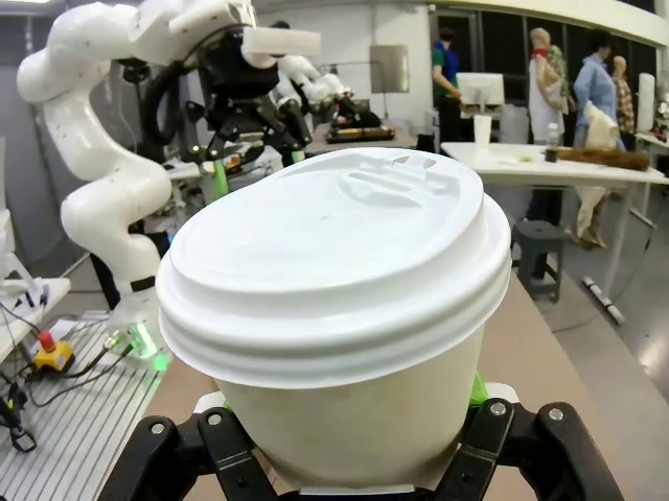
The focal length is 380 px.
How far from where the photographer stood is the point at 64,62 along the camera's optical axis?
0.486 meters

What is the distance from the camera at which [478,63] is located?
534.3cm

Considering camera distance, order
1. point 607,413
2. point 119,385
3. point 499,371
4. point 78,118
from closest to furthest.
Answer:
point 499,371 < point 78,118 < point 119,385 < point 607,413

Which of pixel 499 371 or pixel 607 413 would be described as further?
pixel 607 413

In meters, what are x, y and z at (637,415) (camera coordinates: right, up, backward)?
(1.350, -0.702, -1.199)

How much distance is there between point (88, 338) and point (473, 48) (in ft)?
21.002

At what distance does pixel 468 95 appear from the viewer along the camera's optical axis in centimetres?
423.2

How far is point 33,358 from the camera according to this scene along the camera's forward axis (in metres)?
0.675

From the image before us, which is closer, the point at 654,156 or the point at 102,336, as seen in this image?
the point at 102,336

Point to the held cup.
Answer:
(345, 313)

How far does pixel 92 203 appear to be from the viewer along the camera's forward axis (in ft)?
1.890

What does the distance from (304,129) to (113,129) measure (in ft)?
12.350

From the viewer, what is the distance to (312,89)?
81.07 inches

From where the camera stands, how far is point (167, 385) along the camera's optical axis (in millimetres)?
500

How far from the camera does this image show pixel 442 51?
3582 millimetres

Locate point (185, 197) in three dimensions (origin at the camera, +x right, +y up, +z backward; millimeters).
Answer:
(-936, 384, -2254)

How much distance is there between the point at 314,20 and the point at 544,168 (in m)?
5.254

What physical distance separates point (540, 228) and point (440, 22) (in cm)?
475.1
